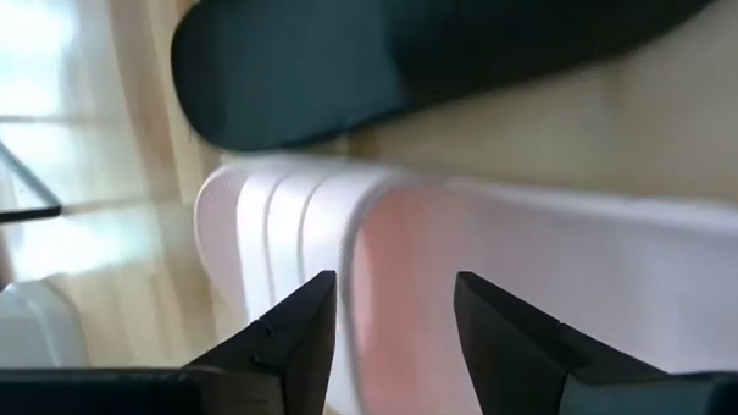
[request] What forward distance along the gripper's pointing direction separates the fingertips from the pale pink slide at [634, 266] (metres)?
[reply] 0.012 metres
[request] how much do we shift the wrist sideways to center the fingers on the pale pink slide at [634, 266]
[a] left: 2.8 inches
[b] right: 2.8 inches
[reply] [b] right: 2.8 inches
